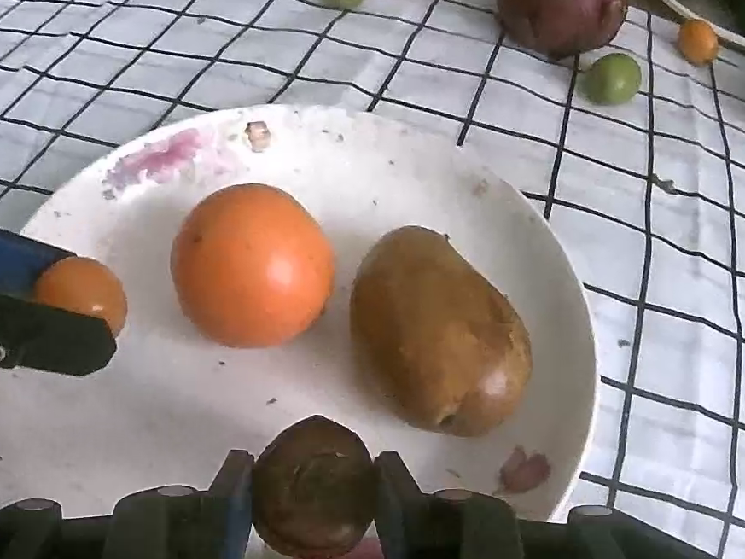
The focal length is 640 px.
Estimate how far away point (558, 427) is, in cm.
17.8
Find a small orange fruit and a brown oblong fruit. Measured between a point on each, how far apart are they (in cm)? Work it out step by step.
Small orange fruit: at (698, 43), depth ≈ 32.4 cm
Brown oblong fruit: at (442, 344), depth ≈ 17.5 cm
Gap in the image plane ≈ 27.2 cm
Depth gap = 32.4 - 17.5 = 14.9 cm
Straight-line distance = sqrt(gap in the image plane^2 + depth gap^2) = sqrt(27.2^2 + 14.9^2) = 31.0 cm
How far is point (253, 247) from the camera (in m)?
0.18
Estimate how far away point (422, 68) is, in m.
0.32
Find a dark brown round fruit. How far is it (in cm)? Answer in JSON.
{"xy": [314, 483], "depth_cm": 12.7}
